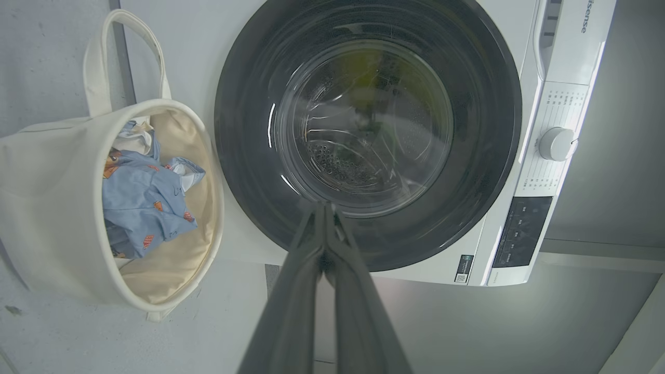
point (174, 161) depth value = 417 mm.
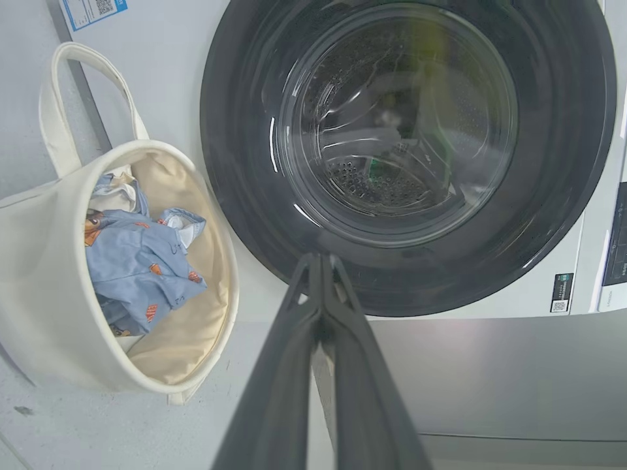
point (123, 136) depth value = 512 mm.
